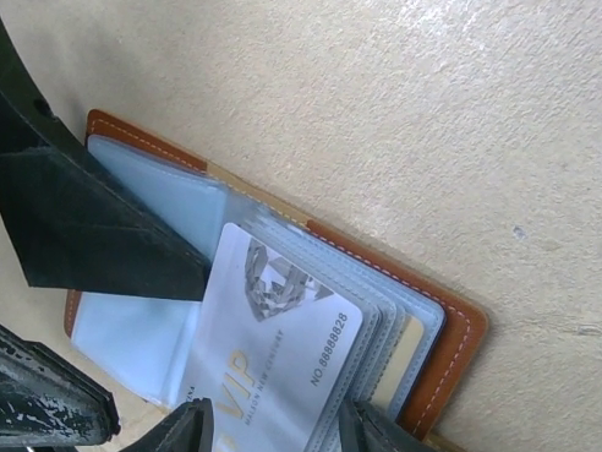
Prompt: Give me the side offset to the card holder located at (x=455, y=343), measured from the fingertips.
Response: Estimate: 4.7 cm to the right.

